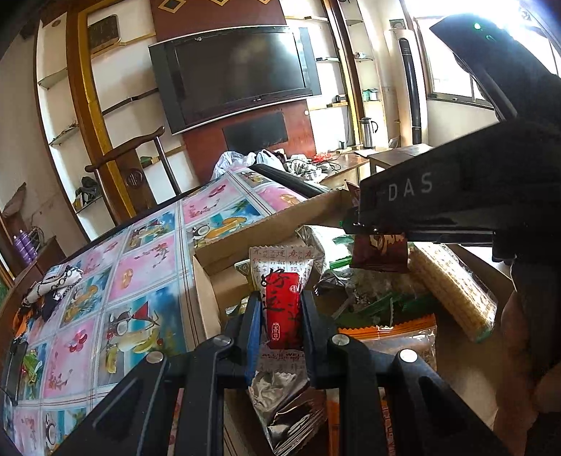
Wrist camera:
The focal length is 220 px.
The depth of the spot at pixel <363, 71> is 1.8 metres.
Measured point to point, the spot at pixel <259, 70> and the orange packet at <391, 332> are 1.7 metres apart.
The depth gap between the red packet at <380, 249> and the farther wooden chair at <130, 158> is 0.7 metres.
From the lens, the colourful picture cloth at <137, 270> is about 0.3 metres away.
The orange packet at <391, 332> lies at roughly 0.1 metres from the camera.
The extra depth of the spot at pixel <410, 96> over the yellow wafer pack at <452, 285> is 1.8 metres.
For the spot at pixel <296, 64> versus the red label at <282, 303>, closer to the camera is the red label at <282, 303>.
